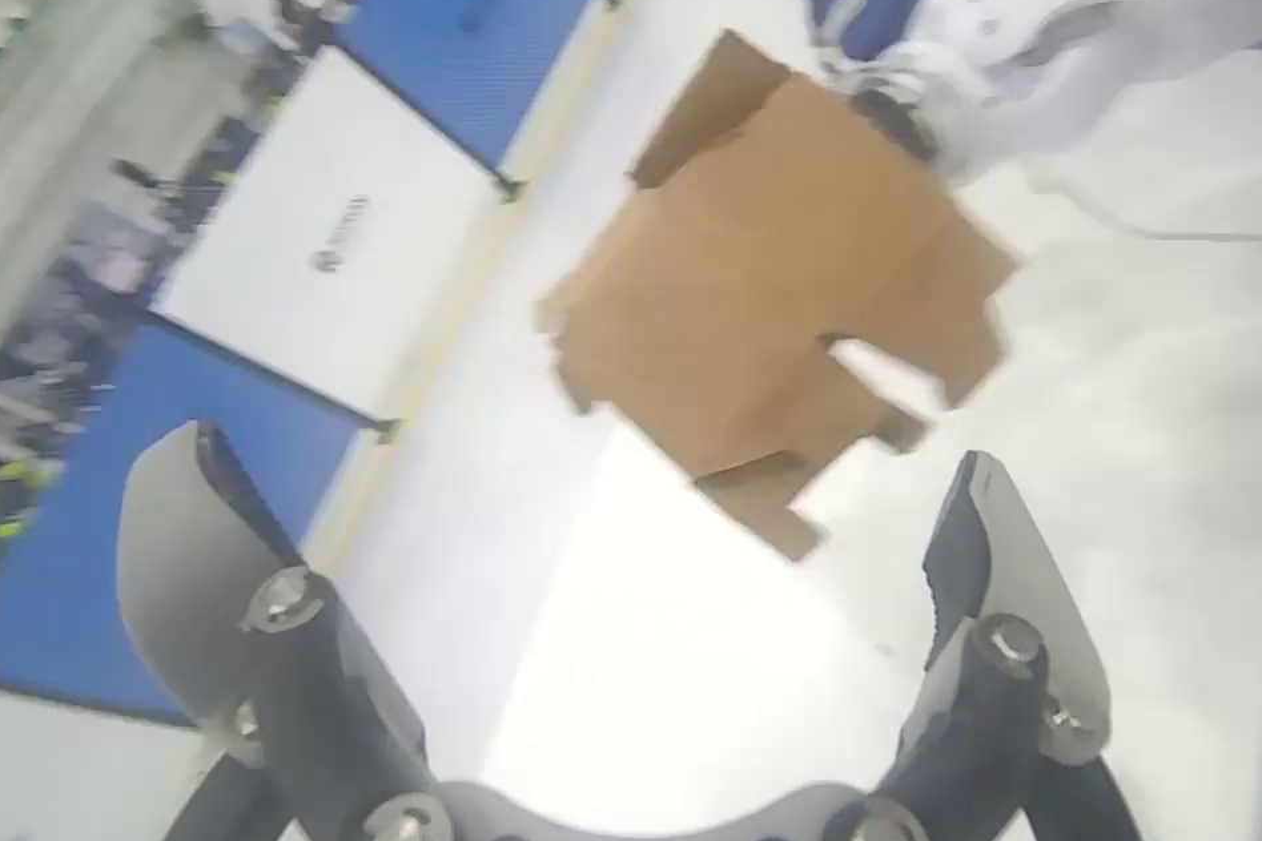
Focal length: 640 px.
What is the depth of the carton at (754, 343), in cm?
22.8
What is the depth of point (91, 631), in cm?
243.8
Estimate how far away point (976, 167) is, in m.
0.319
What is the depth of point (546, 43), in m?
3.434
